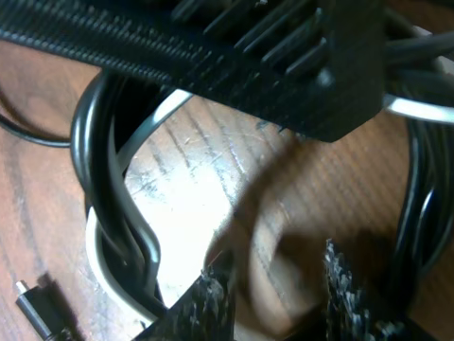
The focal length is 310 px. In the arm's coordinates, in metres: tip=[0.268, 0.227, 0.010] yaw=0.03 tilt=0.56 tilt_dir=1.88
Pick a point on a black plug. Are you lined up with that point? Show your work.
Black plug: pixel (36, 306)
Where the gripper would land: (282, 267)
Offset right in the image: about -0.109 m
Offset up in the image: about -0.022 m
Image right, in the arm's axes = (cos(yaw), sin(yaw)) = (cos(0.03), sin(0.03)) = (1.000, 0.030)
Image up, in the arm's axes = (-sin(yaw), cos(yaw)) = (-0.030, 1.000)
Move = offset right * image right + offset up * image up = -0.109 * (1.000, 0.030) + (-0.022) * (-0.030, 1.000) = (-0.108, -0.025) m
Goal = tip + move = (0.268, 0.227) + (-0.108, -0.025) = (0.160, 0.202) m
Distance to move = sqrt((-0.108)^2 + (-0.025)^2) = 0.111 m
Lined up (within 0.02 m)? 0.111 >= 0.02, so no
